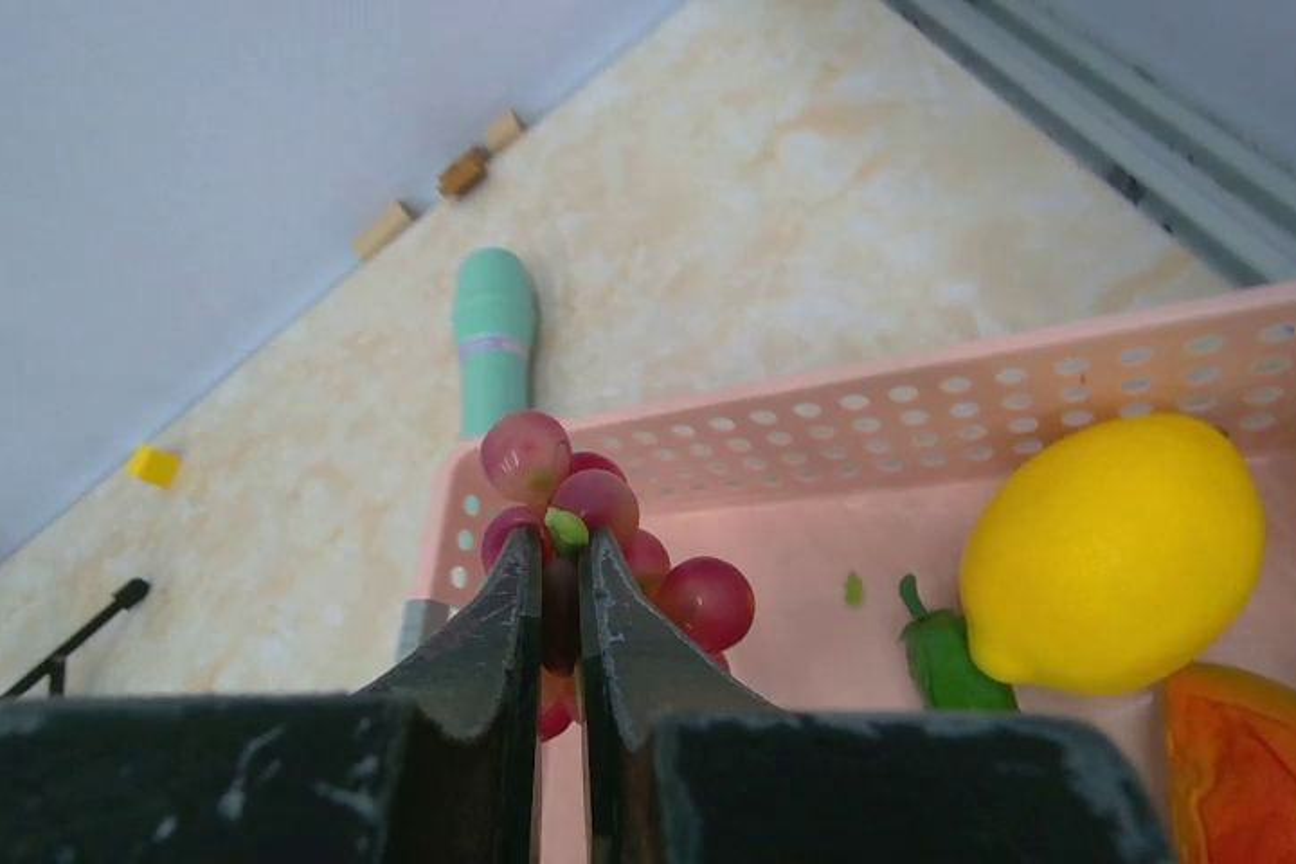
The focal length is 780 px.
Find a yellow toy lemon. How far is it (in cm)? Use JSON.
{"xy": [1111, 566], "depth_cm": 19.3}
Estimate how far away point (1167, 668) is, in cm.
19.6
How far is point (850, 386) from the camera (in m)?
0.237
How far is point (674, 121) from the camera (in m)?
0.456
